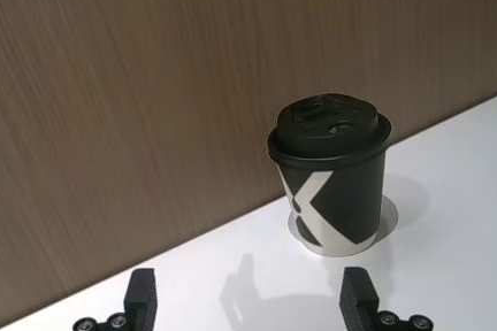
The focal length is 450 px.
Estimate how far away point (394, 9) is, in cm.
43.0
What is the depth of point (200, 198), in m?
0.409
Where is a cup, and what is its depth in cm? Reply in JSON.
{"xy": [327, 144], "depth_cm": 29.6}
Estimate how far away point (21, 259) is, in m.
0.353
